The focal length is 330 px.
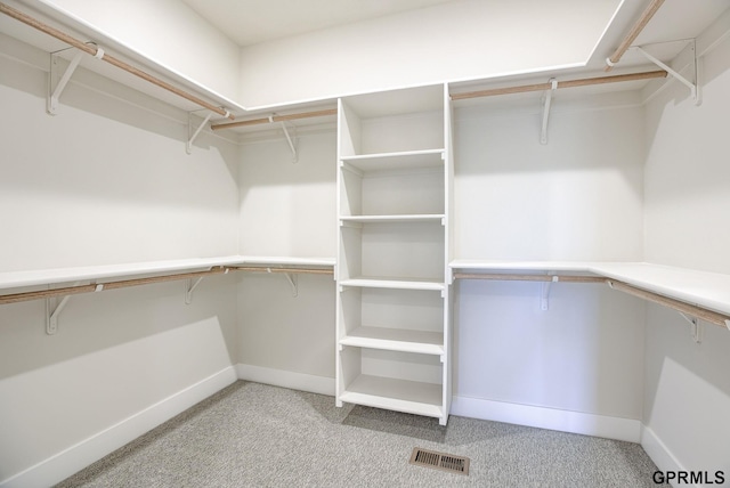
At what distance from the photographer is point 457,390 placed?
243 cm

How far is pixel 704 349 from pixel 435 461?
56.4 inches

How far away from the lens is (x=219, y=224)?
282 cm

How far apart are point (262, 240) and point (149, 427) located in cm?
155

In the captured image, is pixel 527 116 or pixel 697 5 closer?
pixel 697 5

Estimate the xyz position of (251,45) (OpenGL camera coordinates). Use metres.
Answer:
(-1.02, 1.79, -2.99)

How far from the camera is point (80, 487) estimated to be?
1710mm

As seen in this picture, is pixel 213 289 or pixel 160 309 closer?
pixel 160 309

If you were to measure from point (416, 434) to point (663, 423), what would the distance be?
4.48 ft

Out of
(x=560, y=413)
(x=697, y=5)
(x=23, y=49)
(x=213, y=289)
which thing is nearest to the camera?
(x=697, y=5)

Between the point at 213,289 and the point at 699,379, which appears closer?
the point at 699,379

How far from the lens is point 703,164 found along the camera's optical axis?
1536 mm

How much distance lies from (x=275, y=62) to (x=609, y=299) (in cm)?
315

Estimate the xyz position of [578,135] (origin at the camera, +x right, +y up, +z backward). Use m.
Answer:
(1.39, 0.71, -2.17)

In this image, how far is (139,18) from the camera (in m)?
2.16

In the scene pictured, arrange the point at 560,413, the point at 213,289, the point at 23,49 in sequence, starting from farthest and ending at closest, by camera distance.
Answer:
the point at 213,289 > the point at 560,413 > the point at 23,49

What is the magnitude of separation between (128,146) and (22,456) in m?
1.73

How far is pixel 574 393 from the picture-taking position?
2199mm

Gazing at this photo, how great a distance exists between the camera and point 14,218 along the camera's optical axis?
160 cm

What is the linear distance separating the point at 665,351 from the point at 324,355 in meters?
2.22

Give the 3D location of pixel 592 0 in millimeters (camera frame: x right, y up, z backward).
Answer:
(1455, 1557, -2133)

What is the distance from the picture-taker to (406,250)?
8.21ft

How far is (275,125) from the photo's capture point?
278 centimetres
